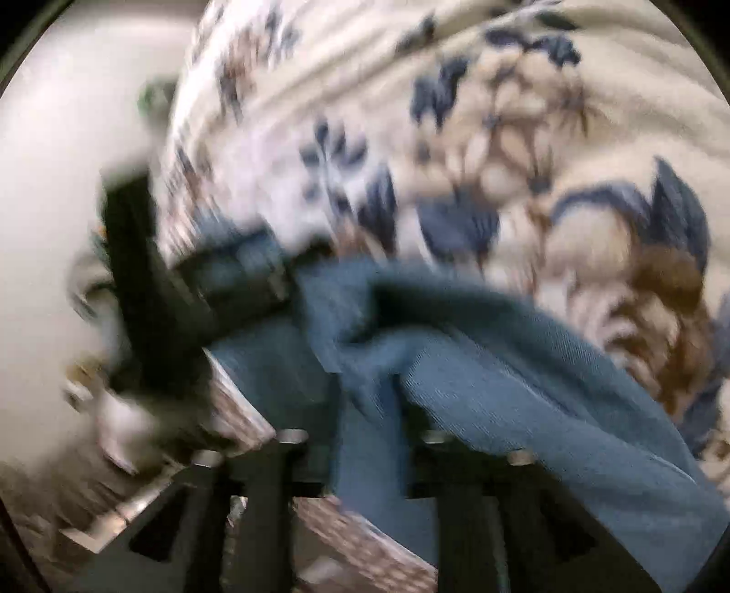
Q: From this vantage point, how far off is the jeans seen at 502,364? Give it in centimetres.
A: Approximately 10.2 centimeters
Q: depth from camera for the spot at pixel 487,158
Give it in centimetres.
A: Approximately 9.0 centimeters
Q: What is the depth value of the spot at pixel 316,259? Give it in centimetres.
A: Approximately 15.6 centimeters
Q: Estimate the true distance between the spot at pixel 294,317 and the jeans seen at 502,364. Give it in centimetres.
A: Approximately 11.4 centimeters
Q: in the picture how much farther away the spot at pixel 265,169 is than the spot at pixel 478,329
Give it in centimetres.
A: Approximately 5.6 centimeters
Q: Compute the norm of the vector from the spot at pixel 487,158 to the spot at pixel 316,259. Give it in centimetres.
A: Approximately 10.4 centimeters
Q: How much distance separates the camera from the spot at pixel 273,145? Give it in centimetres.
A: Approximately 15.4 centimeters
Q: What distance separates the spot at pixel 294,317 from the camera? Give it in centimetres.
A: Approximately 16.1 centimeters
